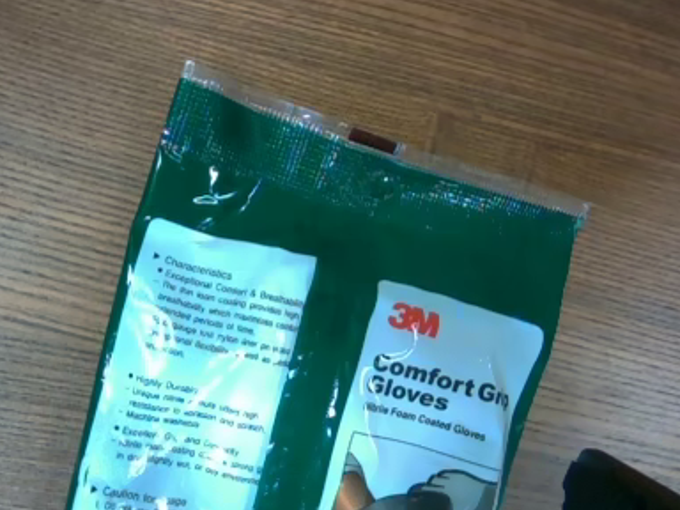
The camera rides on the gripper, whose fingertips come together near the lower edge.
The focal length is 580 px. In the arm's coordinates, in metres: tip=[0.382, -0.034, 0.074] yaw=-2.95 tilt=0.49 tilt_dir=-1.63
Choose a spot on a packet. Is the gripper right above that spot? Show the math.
Packet: at (339, 303)
Where the gripper would land: (230, 405)
Error right in the picture: about 0.031 m
Error up in the picture: about 0.030 m
Picture right, in the arm's axes = (cos(yaw), sin(yaw)) = (cos(-2.95), sin(-2.95)) = (-0.982, -0.190)
Picture up, in the arm's axes = (-sin(yaw), cos(yaw)) = (0.190, -0.982)
Move = error right * picture right + error up * picture up = 0.031 * (-0.982, -0.190) + 0.030 * (0.190, -0.982) = (-0.025, -0.035) m
Goal = tip + move = (0.382, -0.034) + (-0.025, -0.035) = (0.357, -0.069) m
Distance to move = sqrt((-0.025)^2 + (-0.035)^2) = 0.043 m
Lined up (within 0.02 m)? 0.043 >= 0.02, so no
